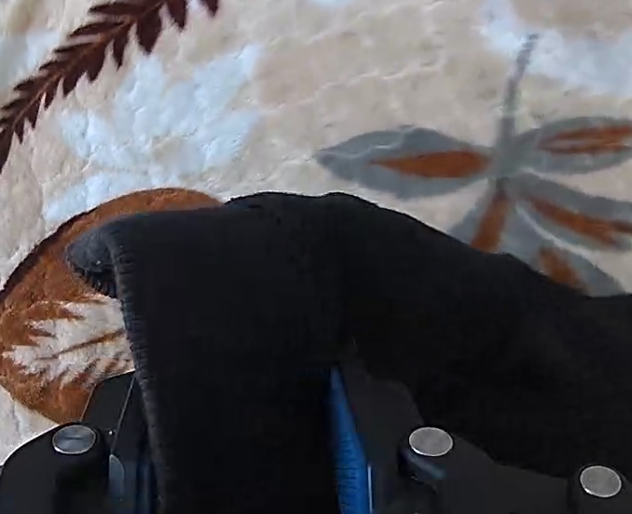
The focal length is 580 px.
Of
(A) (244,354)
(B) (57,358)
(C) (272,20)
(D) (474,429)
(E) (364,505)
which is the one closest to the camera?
(E) (364,505)

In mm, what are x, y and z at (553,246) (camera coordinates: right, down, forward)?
(102, -2, 231)

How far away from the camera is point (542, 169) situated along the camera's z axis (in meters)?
0.237

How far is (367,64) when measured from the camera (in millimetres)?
254

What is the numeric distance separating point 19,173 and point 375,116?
176mm

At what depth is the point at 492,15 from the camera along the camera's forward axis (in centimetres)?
25.1

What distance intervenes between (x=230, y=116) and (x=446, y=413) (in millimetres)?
162

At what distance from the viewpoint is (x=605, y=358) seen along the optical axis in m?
0.194

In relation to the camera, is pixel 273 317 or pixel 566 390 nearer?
pixel 273 317

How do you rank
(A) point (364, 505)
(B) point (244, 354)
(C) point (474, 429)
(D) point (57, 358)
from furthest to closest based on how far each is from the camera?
(D) point (57, 358), (C) point (474, 429), (B) point (244, 354), (A) point (364, 505)

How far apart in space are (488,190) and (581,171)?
45mm

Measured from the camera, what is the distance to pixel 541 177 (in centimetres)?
23.7

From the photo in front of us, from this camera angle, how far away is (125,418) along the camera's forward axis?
9.1cm

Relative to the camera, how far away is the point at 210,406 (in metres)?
0.096

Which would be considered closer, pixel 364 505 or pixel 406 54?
pixel 364 505

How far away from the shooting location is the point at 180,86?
0.262m

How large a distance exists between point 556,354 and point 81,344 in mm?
194

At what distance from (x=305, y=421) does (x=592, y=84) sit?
219 millimetres

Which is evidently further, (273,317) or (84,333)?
(84,333)

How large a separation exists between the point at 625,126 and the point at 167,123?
0.713ft

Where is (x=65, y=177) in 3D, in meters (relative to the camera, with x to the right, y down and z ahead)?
(-0.120, -0.036, 0.255)

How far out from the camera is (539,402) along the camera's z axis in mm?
187

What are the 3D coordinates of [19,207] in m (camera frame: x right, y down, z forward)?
(-0.145, -0.021, 0.253)
